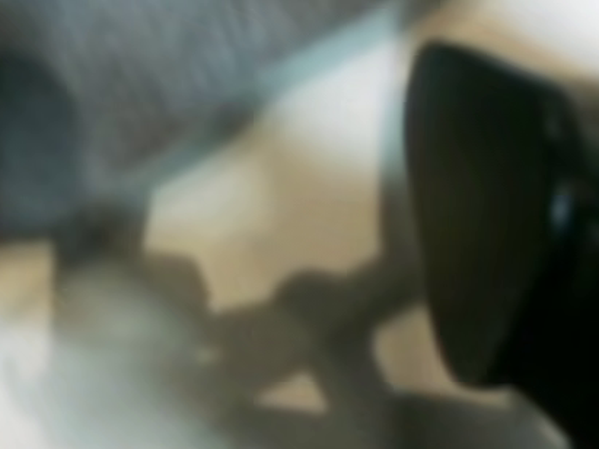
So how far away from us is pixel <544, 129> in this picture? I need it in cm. Depth: 8.0 cm.
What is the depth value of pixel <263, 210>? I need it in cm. It's about 15.9 cm away.
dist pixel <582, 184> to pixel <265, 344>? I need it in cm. I'd say 10.1 cm.
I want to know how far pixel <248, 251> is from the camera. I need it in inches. 6.4 in.
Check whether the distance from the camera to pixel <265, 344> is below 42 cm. yes
